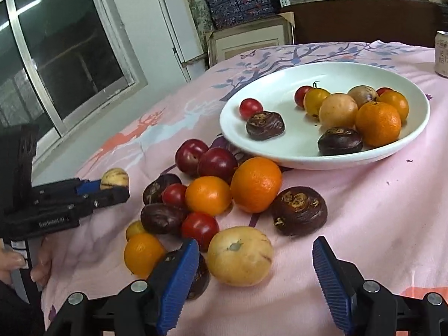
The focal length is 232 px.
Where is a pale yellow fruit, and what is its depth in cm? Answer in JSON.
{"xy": [240, 255], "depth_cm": 13.3}
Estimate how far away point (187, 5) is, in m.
1.21
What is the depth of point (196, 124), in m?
0.36
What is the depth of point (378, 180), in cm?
18.0
